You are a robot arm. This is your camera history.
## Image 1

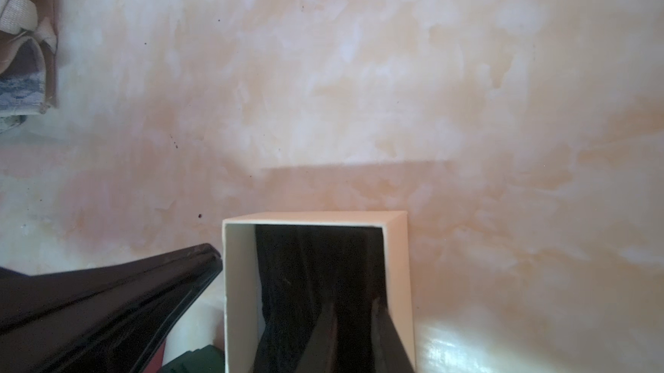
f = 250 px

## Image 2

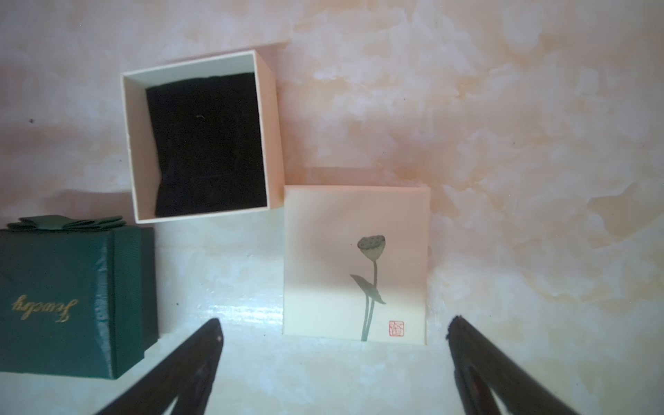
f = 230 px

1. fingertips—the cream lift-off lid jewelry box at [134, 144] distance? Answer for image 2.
About 15.9 cm
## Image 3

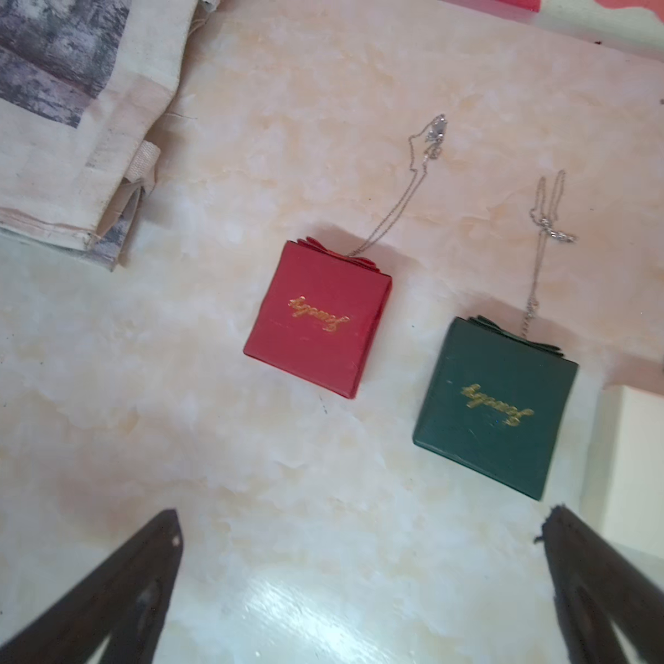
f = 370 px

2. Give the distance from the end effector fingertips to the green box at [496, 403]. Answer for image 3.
About 17.3 cm
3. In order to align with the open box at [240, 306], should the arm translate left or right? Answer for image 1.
Left
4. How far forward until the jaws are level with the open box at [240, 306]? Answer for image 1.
About 2.4 cm
